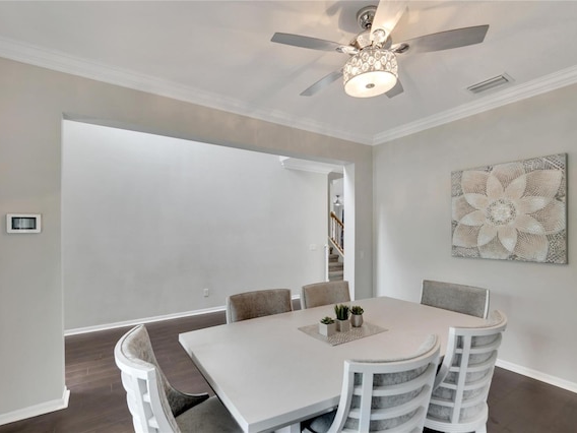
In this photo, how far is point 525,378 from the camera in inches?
109

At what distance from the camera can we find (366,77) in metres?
1.77

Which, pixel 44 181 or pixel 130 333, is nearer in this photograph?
pixel 130 333

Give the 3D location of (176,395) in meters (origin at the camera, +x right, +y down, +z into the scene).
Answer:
(-0.57, 0.91, 1.50)

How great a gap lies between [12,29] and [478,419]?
3.81 metres

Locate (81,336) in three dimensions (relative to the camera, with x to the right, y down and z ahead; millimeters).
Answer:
(-2718, 1583, 3895)

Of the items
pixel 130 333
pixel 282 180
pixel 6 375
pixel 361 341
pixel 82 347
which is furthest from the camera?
pixel 282 180

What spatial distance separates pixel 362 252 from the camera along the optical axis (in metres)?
4.29

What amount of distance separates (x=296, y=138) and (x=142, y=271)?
9.97 feet

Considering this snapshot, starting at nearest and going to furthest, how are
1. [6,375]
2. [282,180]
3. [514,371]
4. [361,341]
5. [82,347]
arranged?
1. [361,341]
2. [6,375]
3. [514,371]
4. [82,347]
5. [282,180]

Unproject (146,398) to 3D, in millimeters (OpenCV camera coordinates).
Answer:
(-484, 623, 1012)

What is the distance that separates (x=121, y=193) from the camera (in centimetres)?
436

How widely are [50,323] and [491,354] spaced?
3.06 meters

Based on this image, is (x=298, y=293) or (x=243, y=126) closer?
(x=243, y=126)

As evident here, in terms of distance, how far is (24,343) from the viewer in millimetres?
2240

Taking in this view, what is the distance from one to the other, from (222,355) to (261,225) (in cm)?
418

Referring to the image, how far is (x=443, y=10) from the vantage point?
1833 mm

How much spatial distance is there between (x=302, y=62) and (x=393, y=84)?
92cm

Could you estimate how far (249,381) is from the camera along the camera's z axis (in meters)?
1.25

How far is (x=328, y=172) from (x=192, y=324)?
4047 millimetres

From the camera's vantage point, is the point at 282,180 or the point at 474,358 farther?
the point at 282,180

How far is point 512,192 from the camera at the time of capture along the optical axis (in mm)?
2925

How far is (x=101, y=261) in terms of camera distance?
4.19 m
